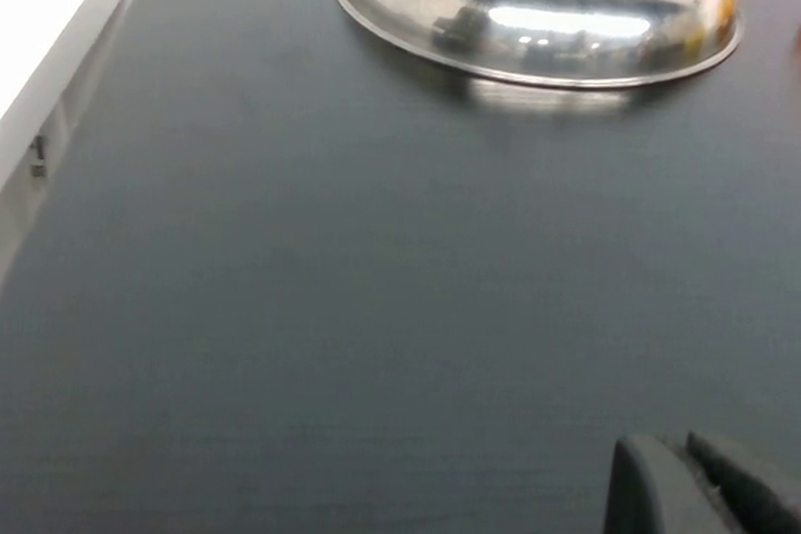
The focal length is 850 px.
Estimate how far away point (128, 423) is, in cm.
24.6
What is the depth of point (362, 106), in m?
0.39
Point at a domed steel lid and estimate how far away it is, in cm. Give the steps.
Location: (590, 9)
Edges: (345, 9), (735, 9)
Size in pixels = 735 - 345 = 390 px
Actual size ≈ 20.5 cm
Depth = focal length * actual size / size in pixels = 850 * 20.5 / 390 = 44.7 cm
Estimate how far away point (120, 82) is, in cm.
39.2
